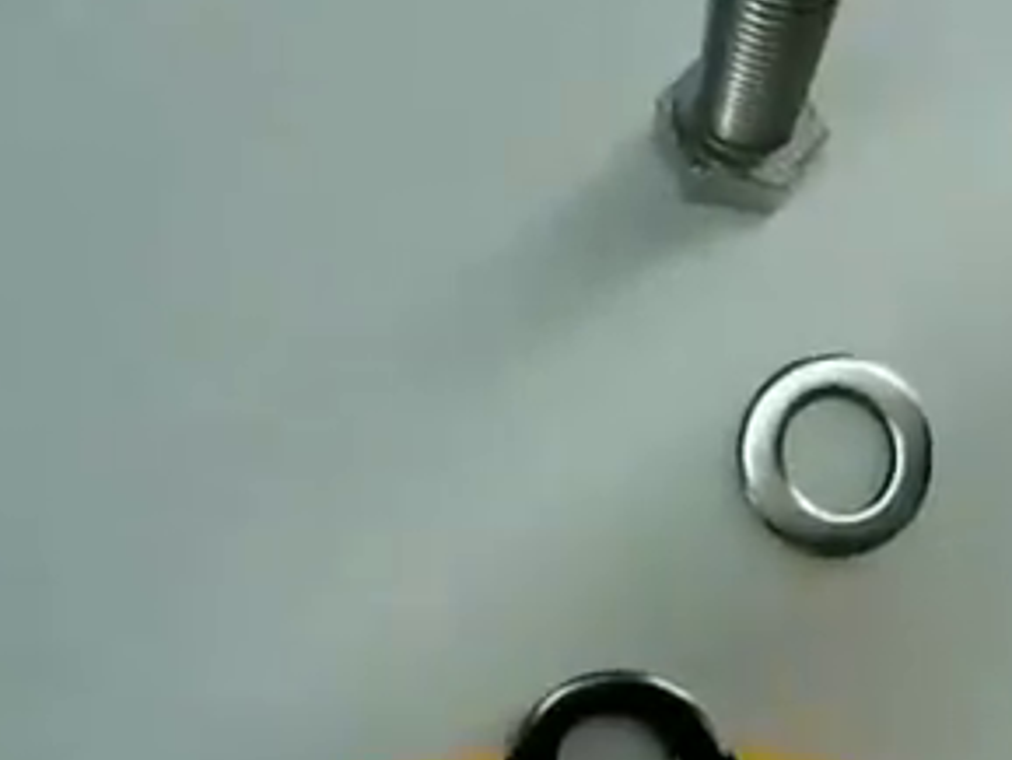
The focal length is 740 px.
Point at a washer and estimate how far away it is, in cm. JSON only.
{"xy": [866, 383], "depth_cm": 13.3}
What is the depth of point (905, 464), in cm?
13.0
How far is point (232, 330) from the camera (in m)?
0.140
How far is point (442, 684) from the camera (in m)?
0.128
